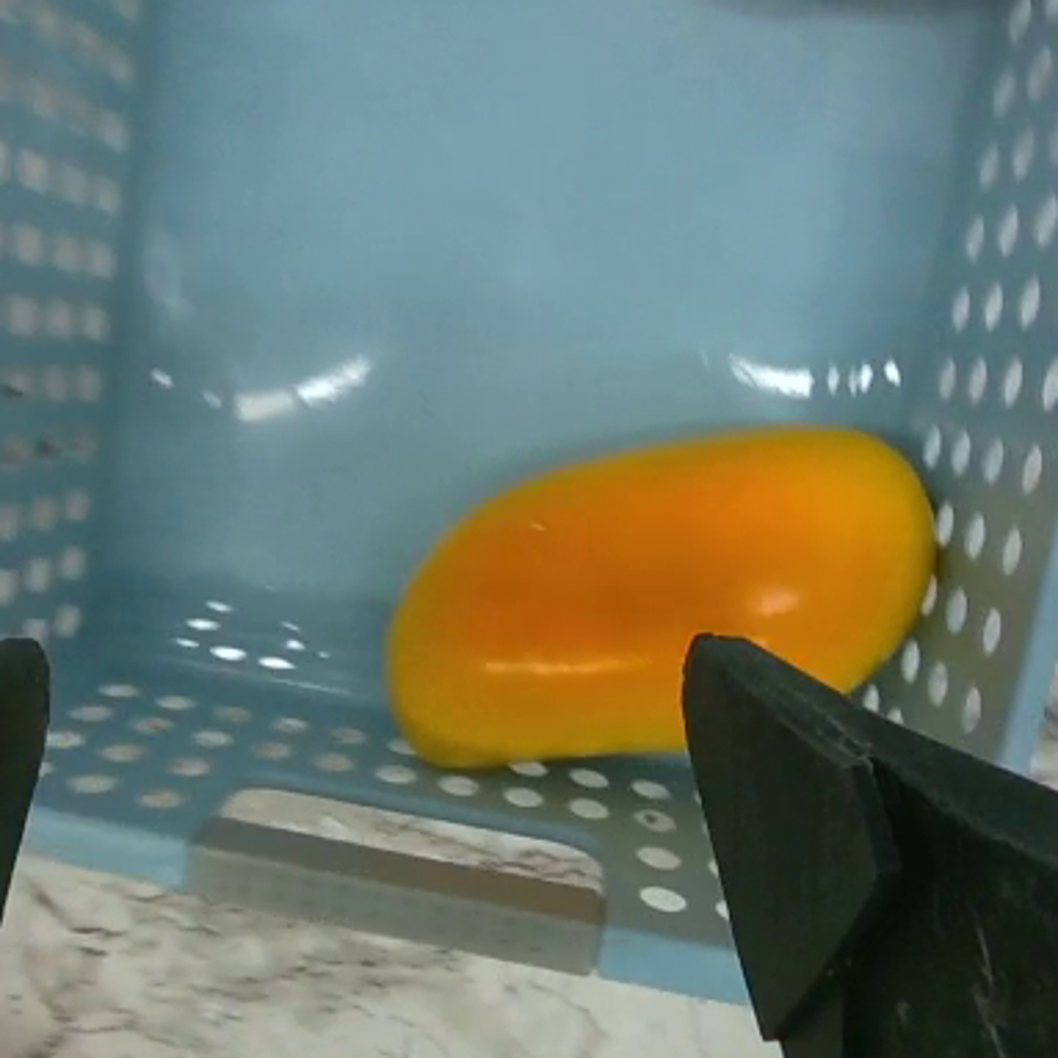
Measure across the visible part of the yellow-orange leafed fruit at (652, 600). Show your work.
Real span ≈ 11.3 cm
Opposite edges: (391, 644), (931, 554)
Span in pixels = √((931 - 391)² + (644 - 554)²) = 547 px
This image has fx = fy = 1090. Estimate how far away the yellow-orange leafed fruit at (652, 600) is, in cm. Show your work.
Distance = focal length · real span / span in pixels = 1090 · 11.3 / 547 = 22.5 cm
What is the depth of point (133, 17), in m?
0.250
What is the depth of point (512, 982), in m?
0.294
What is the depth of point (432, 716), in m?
0.236
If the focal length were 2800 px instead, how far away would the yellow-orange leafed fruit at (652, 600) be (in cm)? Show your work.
Distance = focal length · real span / span in pixels = 2800 · 11.3 / 547 = 57.8 cm
